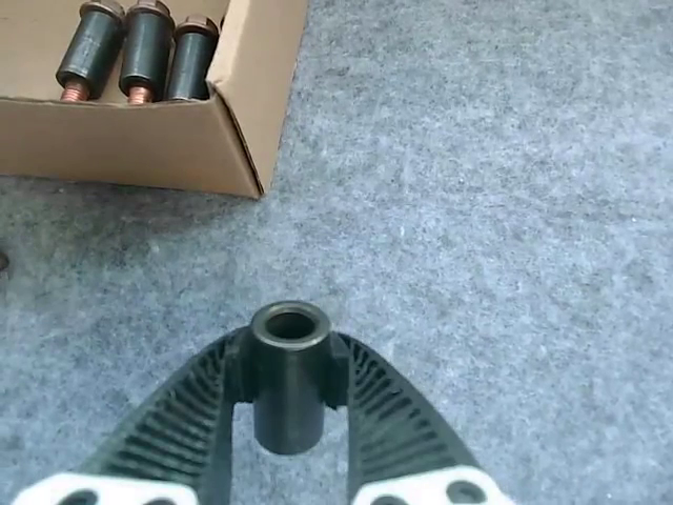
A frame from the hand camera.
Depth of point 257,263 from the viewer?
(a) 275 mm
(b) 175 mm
b
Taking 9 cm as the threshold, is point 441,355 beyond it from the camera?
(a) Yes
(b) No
a
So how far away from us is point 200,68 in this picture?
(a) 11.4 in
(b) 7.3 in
b
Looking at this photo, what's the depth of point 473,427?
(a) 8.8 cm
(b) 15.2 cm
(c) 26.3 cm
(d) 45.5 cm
b
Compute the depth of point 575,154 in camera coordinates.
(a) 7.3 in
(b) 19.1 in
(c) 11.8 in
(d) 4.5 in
a
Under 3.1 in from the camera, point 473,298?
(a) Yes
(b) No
b
